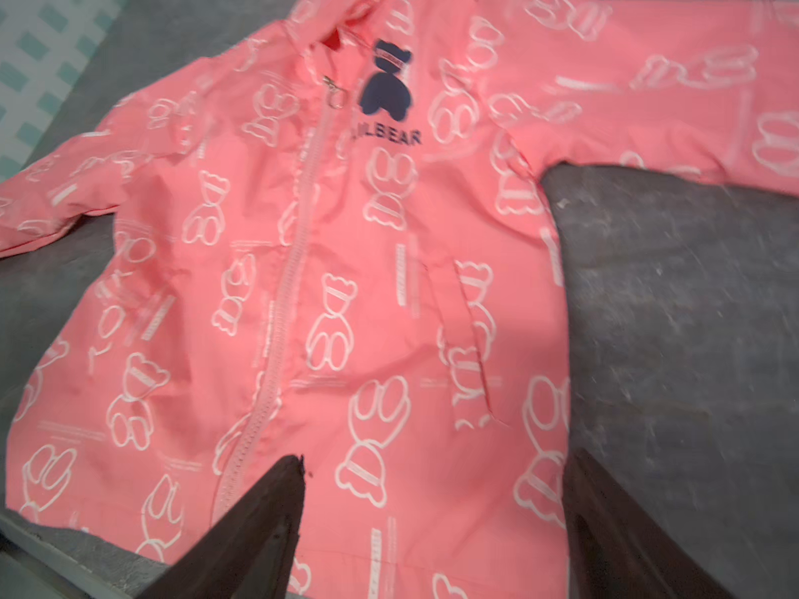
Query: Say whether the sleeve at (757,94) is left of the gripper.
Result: No.
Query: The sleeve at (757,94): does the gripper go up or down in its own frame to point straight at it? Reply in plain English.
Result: In the end effector's frame, the vertical direction toward the sleeve at (757,94) is up.
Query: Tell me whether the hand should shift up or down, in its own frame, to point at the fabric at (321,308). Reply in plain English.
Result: For pointing at the fabric at (321,308), the required vertical shift in the end effector's frame is down.
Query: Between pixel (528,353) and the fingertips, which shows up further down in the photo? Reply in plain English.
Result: The fingertips are further down in the photo.
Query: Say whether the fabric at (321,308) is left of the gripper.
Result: Yes.
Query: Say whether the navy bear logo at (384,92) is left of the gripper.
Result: Yes.
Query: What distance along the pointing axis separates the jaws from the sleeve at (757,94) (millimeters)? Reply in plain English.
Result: Along where the gripper points, the separation between its tips and the sleeve at (757,94) is 198 millimeters.
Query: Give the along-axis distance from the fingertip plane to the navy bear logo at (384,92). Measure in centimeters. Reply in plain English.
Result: The fingertips would draw even with the navy bear logo at (384,92) after a forward move of 26.8 centimeters.
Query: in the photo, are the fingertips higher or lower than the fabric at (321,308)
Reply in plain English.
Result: In the photo, the fingertips appear lower than the fabric at (321,308).
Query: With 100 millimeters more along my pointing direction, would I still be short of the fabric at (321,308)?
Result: Yes.
